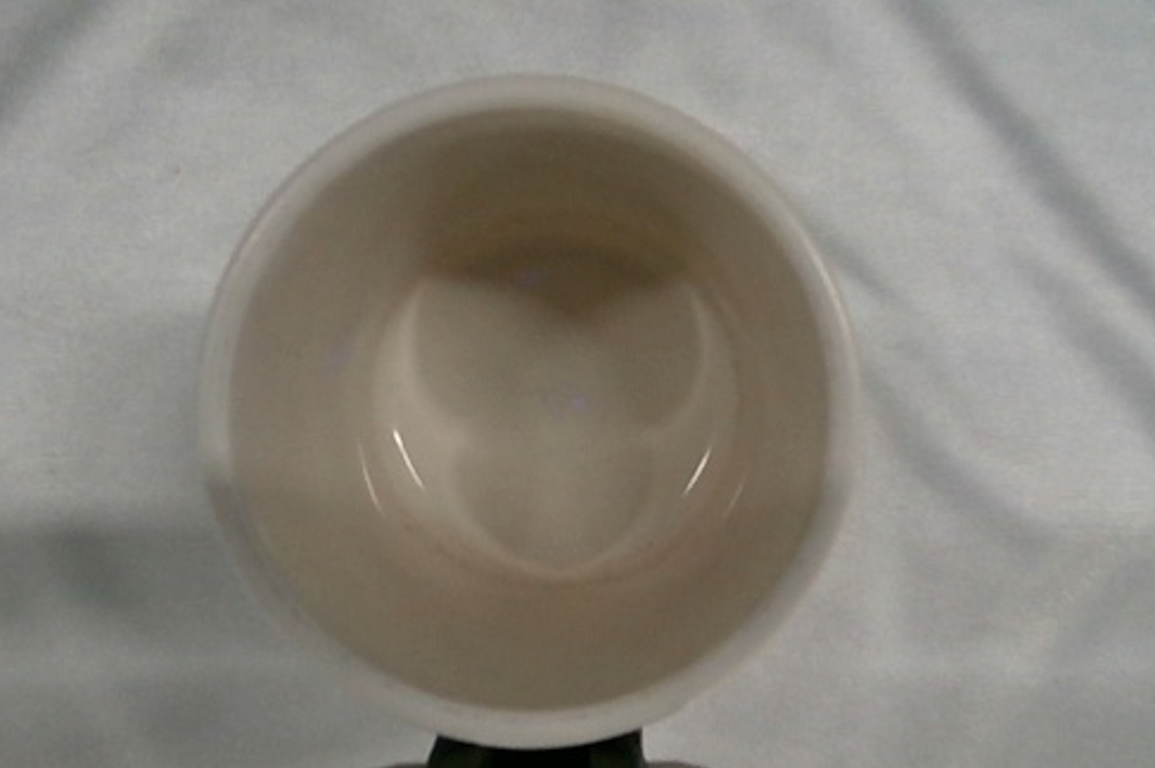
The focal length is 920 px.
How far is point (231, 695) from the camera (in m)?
0.25
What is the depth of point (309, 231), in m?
0.15
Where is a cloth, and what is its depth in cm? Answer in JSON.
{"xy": [1037, 60], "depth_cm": 27.8}
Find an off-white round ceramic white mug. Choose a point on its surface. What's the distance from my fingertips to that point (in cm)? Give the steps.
Where the fingertips would meet: at (547, 719), depth ~ 16.4 cm
Off-white round ceramic white mug: at (532, 352), depth ~ 20.6 cm
Forward = object depth - fingertip depth = 20.6 - 16.4 = 4.2 cm
Right of the fingertips ~ -0.6 cm
Down from the fingertips ~ -6.7 cm
Straight-line distance = sqrt(forward**2 + right**2 + down**2) = sqrt(4.2**2 + (-0.6)**2 + (-6.7)**2) = 7.9 cm
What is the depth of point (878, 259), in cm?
27.1
